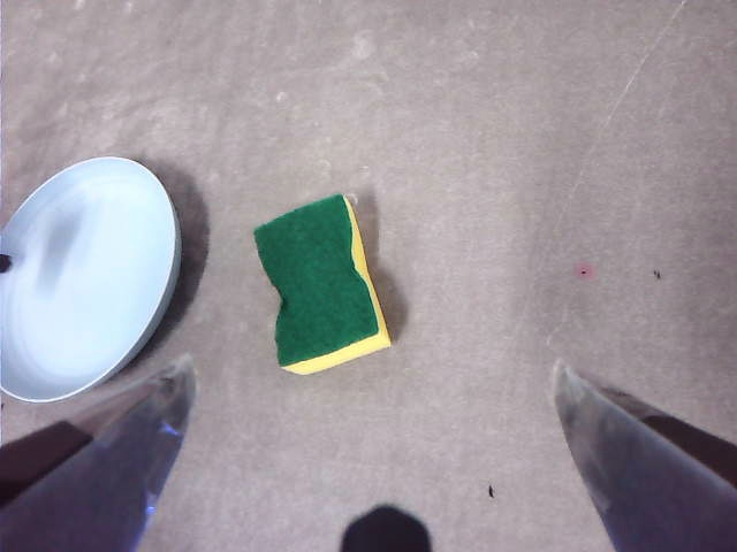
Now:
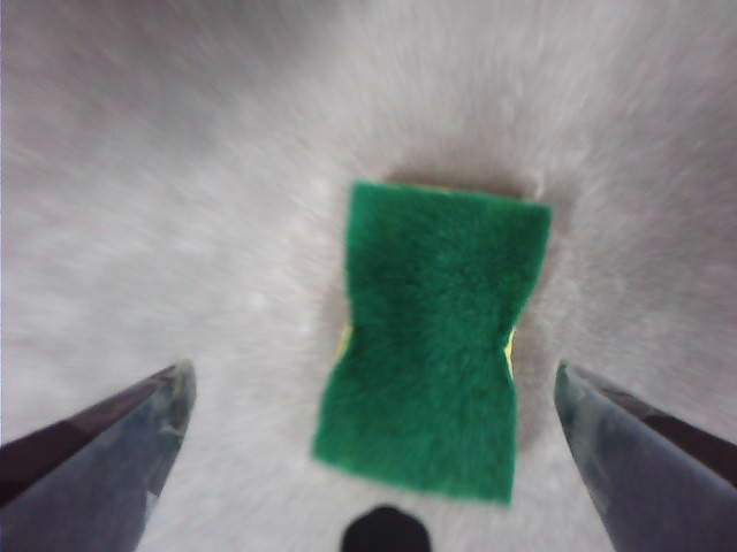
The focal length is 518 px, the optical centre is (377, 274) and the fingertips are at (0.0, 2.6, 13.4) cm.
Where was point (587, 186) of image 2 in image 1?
[377, 187]
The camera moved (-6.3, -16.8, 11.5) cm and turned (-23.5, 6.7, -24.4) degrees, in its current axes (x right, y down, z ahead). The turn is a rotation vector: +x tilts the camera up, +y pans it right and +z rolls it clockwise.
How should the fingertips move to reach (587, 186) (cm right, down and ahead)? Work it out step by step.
In image 1: (377, 187)
Lens distortion: small
Without the rotation = (377, 187) rotated by (23.5, -6.7, 24.4) degrees = (405, -60)
Parallax in y = -60 − 186 = -246 px
Pixels from centre = -60 − 274 = -334 px
Depth = (focal length × move down − pixels from centre × move ahead) / parallax = (518 × (-16.8) − (-334) × 11.5) / (-246) = (-8702.4 − (-3841)) / (-246) = -4861.4 / (-246) = 19.8 cm
Right of the camera = (x − centre x) × depth / focal length = (587 − 377) × 19.8 / 518 = 8.0 cm
Down from the camera = (y − centre y) × depth / focal length = (186 − 274) × 19.8 / 518 = -3.4 cm
Offset = (right, down, depth) − fingertips = (8.0, -3.4, 19.8) − (0.0, 2.6, 13.4) = (8.0, -6.0, 6.4) cm
Between the fingers? no
